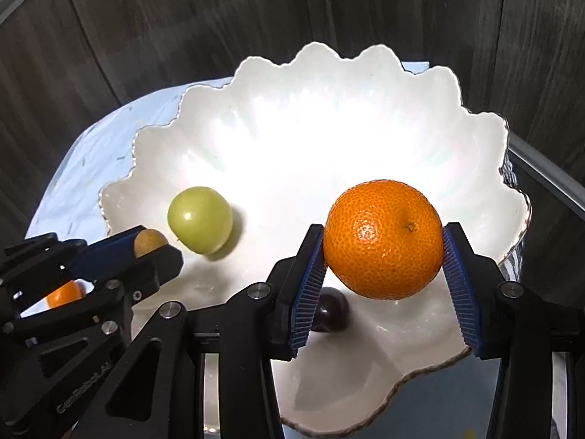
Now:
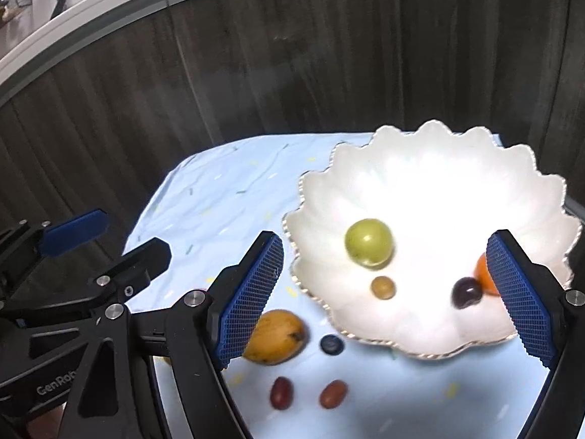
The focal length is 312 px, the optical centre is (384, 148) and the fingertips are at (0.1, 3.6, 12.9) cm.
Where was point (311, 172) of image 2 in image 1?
[148, 127]
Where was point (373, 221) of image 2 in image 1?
[203, 190]
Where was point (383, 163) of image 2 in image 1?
[249, 108]
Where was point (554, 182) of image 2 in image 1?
[491, 124]
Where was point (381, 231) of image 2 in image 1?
[212, 204]
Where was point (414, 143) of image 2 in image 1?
[292, 77]
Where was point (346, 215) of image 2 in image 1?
[196, 180]
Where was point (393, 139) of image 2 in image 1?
[261, 74]
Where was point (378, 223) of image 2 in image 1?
[209, 193]
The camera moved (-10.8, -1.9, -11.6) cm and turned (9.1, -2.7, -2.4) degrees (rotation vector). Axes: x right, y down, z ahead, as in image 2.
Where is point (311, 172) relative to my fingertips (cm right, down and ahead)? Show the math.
Match in image 1: (148, 127)
Lens distortion: too large to triangulate
Estimated depth ≈ 33.1 cm
Right of the camera ≈ -7.9 cm
Down from the camera ≈ 2.6 cm
From the fingertips = (right, down, depth) − fingertips = (-7.9, 2.6, 33.1) − (0.1, 3.6, 12.9) = (-8.0, -1.0, 20.2) cm
Is that point where the fingertips would close? no
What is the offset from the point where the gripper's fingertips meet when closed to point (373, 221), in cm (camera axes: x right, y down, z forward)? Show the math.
Match in image 1: (203, 190)
Lens distortion: too large to triangulate
Estimated depth ≈ 29.5 cm
Right of the camera = (x − centre x) × depth ÷ focal length = (373 − 384) × 29.5 ÷ 312 = -1.0 cm
Down from the camera = (y − centre y) × depth ÷ focal length = (221 − 148) × 29.5 ÷ 312 = 6.9 cm
From the fingertips = (right, down, depth) − fingertips = (-1.0, 6.9, 29.5) − (0.1, 3.6, 12.9) = (-1.1, 3.3, 16.6) cm
Is that point where the fingertips would close? no
